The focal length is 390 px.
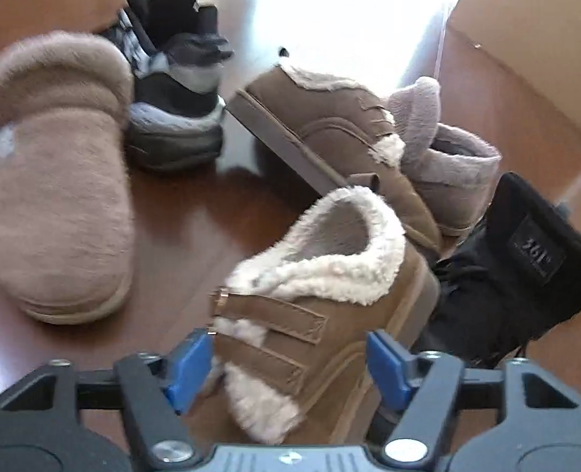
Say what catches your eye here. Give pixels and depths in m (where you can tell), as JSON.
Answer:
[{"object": "black boot", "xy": [524, 270]}, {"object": "cardboard box", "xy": [567, 20], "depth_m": 0.981}, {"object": "grey-pink slipper", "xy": [450, 163], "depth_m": 0.367}, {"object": "black sneaker", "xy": [172, 73], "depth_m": 0.304}, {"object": "matching brown strap shoe", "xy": [331, 131], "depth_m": 0.309}]

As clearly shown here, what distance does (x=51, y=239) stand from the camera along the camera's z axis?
208 millimetres

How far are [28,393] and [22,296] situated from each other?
173mm

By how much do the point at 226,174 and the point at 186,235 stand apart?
0.284 ft

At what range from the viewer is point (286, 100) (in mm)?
319

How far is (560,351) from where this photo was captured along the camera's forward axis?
0.364 m

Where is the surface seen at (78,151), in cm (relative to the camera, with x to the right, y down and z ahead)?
(-13.7, -5.6, 22.4)

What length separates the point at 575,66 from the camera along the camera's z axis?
40.73 inches

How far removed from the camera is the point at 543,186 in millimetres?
631

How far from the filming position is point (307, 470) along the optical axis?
53 millimetres

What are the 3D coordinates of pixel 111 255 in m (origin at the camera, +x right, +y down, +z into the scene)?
(-0.111, 0.012, 0.225)

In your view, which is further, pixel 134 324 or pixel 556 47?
pixel 556 47

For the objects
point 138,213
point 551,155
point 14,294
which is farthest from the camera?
point 551,155

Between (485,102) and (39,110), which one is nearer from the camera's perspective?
(39,110)

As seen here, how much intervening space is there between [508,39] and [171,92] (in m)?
1.429

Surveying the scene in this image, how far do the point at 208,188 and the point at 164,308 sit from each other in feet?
0.425

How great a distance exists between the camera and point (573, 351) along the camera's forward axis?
0.370 metres

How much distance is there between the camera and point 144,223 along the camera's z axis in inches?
11.66
